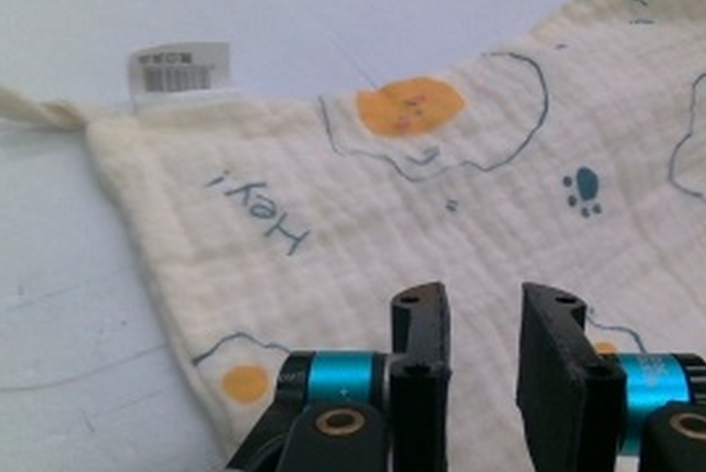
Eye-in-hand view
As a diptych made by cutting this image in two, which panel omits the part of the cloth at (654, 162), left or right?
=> left
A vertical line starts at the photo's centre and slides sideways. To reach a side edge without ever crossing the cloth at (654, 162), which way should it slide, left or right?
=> left
